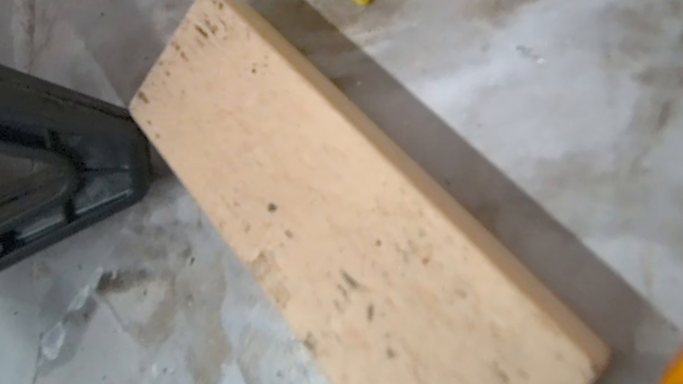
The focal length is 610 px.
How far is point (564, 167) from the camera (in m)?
0.091
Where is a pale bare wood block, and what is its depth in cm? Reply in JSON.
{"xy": [453, 352], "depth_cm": 8.0}
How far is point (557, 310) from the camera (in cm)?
7.8
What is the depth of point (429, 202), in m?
0.085
